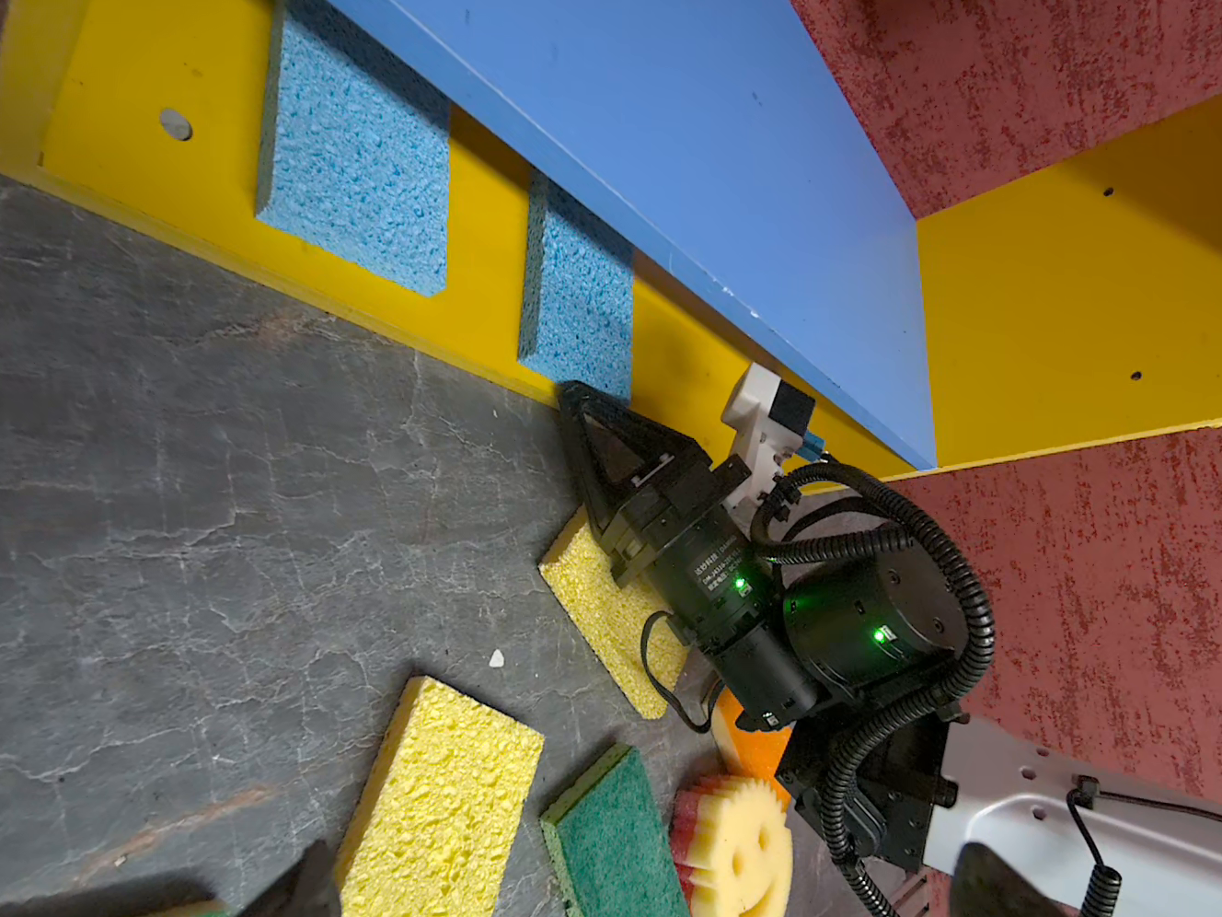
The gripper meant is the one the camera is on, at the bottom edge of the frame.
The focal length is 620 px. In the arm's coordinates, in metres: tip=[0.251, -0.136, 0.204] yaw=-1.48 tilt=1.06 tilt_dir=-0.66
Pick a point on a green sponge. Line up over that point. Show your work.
Green sponge: at (599, 825)
Spot straight below the gripper: (197, 773)
Gap right in the picture ~ 0.184 m
Gap up in the picture ~ -0.042 m
Picture right, in the arm's axes = (cos(yaw), sin(yaw)) = (cos(-1.48), sin(-1.48)) = (0.091, -0.996)
Picture up, in the arm's axes = (-sin(yaw), cos(yaw)) = (0.996, 0.091)
Move = gap right * picture right + gap up * picture up = 0.184 * (0.091, -0.996) + (-0.042) * (0.996, 0.091) = (-0.025, -0.187) m
Goal = tip + move = (0.251, -0.136) + (-0.025, -0.187) = (0.226, -0.323) m
Distance to move = sqrt((-0.025)**2 + (-0.187)**2) = 0.189 m
Lined up before moving (within 0.02 m)? 0.189 >= 0.02, so no
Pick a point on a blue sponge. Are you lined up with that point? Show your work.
Blue sponge: at (353, 154)
Spot straight below the gripper: (197, 773)
Gap right in the picture ~ 0.017 m
Gap up in the picture ~ 0.229 m
Picture right, in the arm's axes = (cos(yaw), sin(yaw)) = (cos(-1.48), sin(-1.48)) = (0.091, -0.996)
Picture up, in the arm's axes = (-sin(yaw), cos(yaw)) = (0.996, 0.091)
Move = gap right * picture right + gap up * picture up = 0.017 * (0.091, -0.996) + 0.229 * (0.996, 0.091) = (0.230, 0.004) m
Goal = tip + move = (0.251, -0.136) + (0.230, 0.004) = (0.481, -0.132) m
Distance to move = sqrt(0.230**2 + 0.004**2) = 0.230 m
Lined up (within 0.02 m)? 0.230 >= 0.02, so no
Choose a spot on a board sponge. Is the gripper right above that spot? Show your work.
Board sponge: at (440, 814)
Spot straight below the gripper: (197, 773)
Gap right in the picture ~ 0.087 m
Gap up in the picture ~ -0.023 m
Picture right, in the arm's axes = (cos(yaw), sin(yaw)) = (cos(-1.48), sin(-1.48)) = (0.091, -0.996)
Picture up, in the arm's axes = (-sin(yaw), cos(yaw)) = (0.996, 0.091)
Move = gap right * picture right + gap up * picture up = 0.087 * (0.091, -0.996) + (-0.023) * (0.996, 0.091) = (-0.015, -0.089) m
Goal = tip + move = (0.251, -0.136) + (-0.015, -0.089) = (0.236, -0.225) m
Distance to move = sqrt((-0.015)**2 + (-0.089)**2) = 0.090 m
Lined up (within 0.02 m)? 0.090 >= 0.02, so no
